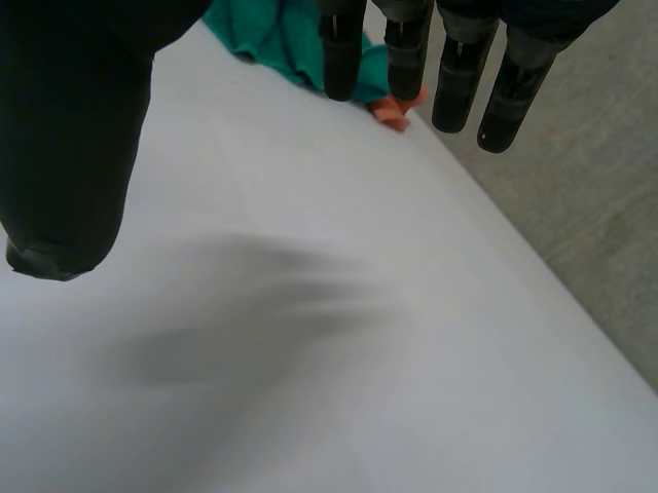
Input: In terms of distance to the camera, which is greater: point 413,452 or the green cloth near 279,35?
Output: The green cloth near 279,35 is further away.
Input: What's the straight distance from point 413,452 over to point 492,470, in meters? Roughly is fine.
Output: Approximately 0.06 meters.
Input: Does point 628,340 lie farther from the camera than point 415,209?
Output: Yes
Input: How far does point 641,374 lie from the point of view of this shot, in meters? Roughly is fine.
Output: 0.54 meters.
